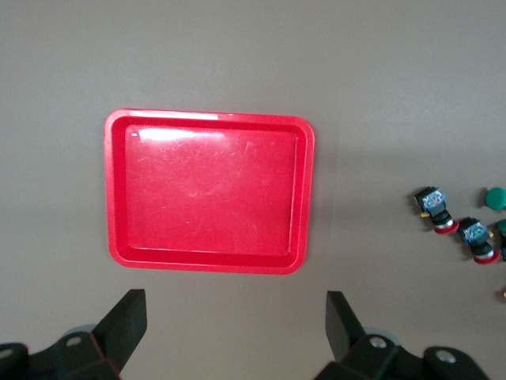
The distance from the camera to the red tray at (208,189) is 53 cm.
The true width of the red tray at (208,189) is 33 cm.
